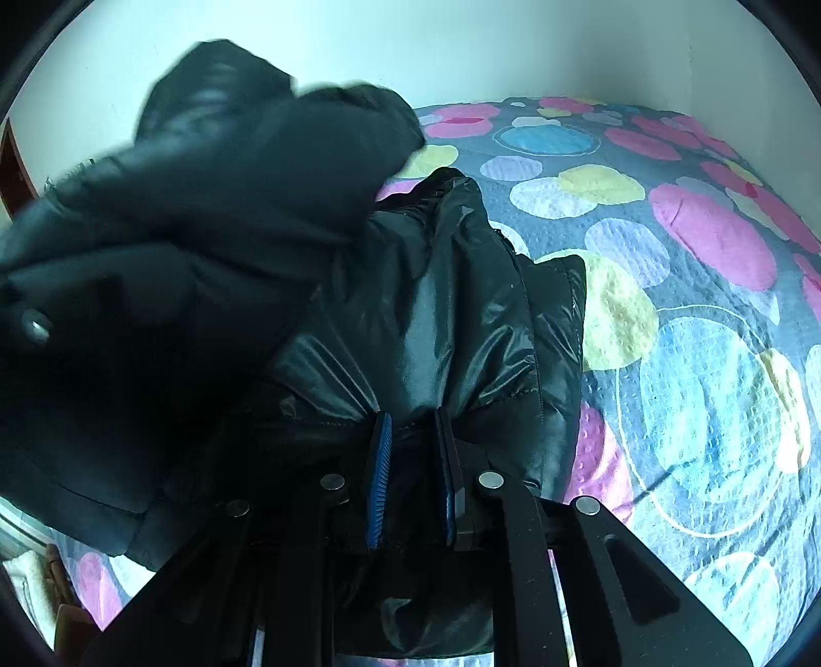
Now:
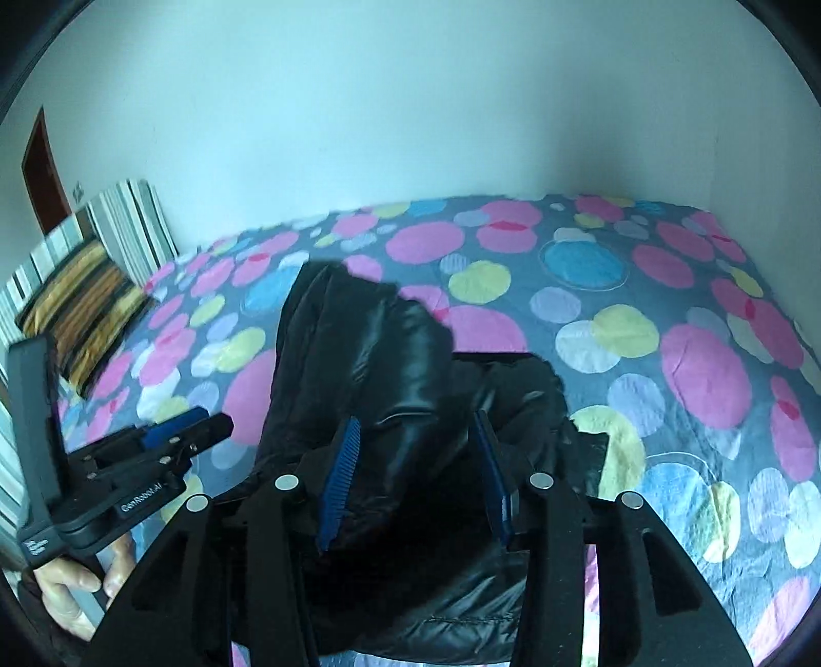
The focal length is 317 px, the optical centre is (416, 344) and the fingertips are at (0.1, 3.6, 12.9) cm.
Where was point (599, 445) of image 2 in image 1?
[570, 272]
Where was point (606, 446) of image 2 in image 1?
[584, 279]
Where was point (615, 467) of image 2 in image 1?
[611, 324]
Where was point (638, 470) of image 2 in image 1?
[648, 327]
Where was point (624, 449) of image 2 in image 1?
[621, 301]
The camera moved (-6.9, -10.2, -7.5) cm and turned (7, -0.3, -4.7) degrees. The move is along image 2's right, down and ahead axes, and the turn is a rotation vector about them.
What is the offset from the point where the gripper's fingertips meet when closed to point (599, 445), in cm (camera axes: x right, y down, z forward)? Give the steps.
In image 1: (570, 272)
Lens distortion: too large to triangulate
Depth ≈ 23.2 cm
Right of the camera ≈ 15.9 cm
Down from the camera ≈ 8.8 cm
From the fingertips = (right, down, depth) - fingertips = (15.9, 8.8, 23.2) - (0.1, 3.6, 12.9) = (15.8, 5.2, 10.3) cm
Is that point where the fingertips would close? no
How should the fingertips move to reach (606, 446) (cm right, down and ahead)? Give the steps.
In image 1: (584, 279)
Lens distortion: too large to triangulate
Depth ≈ 23.2 cm
Right of the camera ≈ 16.8 cm
Down from the camera ≈ 9.1 cm
From the fingertips = (right, down, depth) - fingertips = (16.8, 9.1, 23.2) - (0.1, 3.6, 12.9) = (16.7, 5.5, 10.3) cm
Is that point where the fingertips would close? no
